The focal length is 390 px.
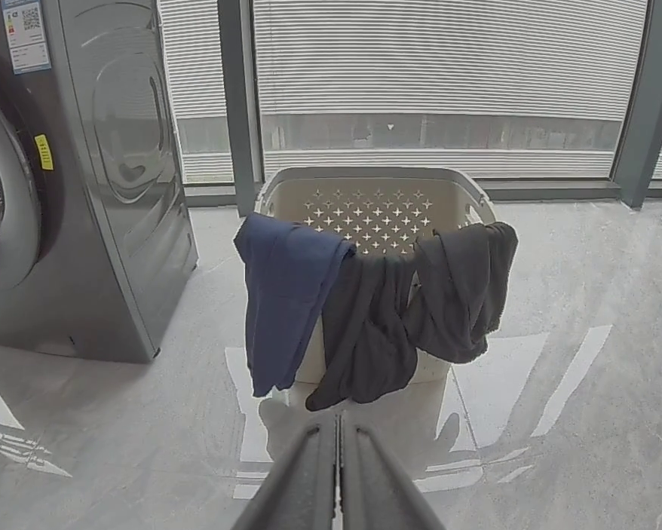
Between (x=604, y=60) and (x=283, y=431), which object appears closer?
(x=283, y=431)

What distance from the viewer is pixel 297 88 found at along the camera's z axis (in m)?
1.193

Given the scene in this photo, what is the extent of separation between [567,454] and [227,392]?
637 mm

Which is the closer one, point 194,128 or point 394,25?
point 394,25

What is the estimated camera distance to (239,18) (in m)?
0.914

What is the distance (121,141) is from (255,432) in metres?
0.566

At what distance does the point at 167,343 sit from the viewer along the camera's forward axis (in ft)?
2.762

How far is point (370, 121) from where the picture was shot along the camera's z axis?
4.174 ft

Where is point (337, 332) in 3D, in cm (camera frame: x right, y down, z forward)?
(1.0, 10.5, 60.8)

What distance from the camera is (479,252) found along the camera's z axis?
0.524 meters

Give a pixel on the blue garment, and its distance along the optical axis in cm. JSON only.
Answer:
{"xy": [283, 295], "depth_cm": 53.6}

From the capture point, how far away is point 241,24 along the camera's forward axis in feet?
3.057

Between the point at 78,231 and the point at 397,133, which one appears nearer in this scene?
the point at 78,231

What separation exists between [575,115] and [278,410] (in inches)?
56.04

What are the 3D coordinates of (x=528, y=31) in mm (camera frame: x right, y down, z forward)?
(674, -765, 1086)

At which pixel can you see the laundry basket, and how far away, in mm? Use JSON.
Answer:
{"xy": [378, 204], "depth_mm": 781}

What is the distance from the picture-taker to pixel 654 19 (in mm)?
992

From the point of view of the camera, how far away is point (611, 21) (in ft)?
3.446

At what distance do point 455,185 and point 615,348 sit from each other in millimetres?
553
